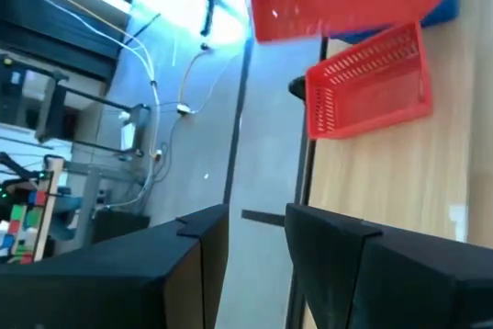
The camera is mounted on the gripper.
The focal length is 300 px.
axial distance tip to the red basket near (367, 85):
37 cm
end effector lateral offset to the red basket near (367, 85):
20 cm right
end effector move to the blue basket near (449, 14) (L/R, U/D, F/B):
27 cm right, 11 cm up, 32 cm forward
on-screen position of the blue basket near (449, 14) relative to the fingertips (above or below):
above
